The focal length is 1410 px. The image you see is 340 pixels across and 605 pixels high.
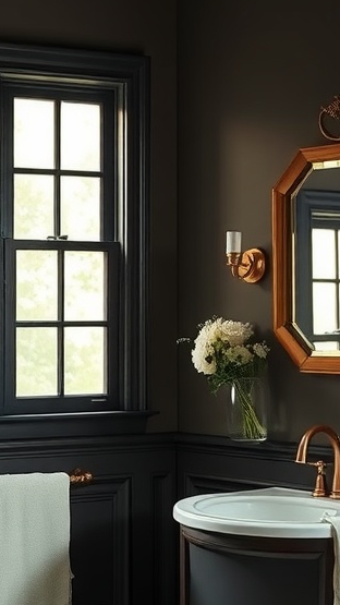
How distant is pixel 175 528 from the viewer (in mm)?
5378

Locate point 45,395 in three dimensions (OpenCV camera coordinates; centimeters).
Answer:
(-46, 34, 515)

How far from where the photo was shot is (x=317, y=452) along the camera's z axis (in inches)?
185

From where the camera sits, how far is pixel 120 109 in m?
5.31

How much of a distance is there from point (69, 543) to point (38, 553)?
156mm

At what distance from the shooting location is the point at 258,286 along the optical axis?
16.4 ft

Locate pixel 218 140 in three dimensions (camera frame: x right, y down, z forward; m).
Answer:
(0.18, -0.60, 5.22)

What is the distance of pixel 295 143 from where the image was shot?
4.84 meters

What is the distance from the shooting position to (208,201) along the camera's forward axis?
5.27m

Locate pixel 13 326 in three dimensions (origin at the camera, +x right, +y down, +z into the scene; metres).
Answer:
(-0.56, 0.09, 5.04)

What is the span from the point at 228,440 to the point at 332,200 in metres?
1.01

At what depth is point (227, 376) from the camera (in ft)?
16.0

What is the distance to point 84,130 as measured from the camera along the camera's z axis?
5.25m

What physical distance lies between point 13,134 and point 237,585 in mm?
1857

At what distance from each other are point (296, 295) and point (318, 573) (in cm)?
111

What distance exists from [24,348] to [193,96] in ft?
3.79

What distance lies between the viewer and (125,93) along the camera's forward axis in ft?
17.4

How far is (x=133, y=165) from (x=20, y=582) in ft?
5.22
